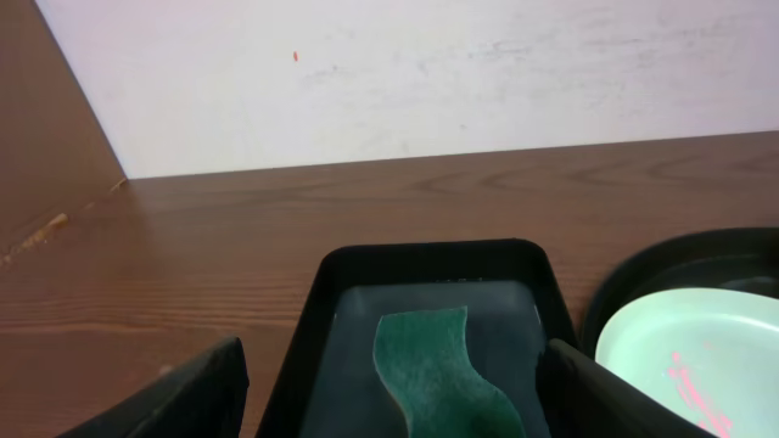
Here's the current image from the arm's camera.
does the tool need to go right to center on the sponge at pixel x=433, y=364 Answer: Yes
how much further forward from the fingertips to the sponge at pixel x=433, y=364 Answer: ~0.115m
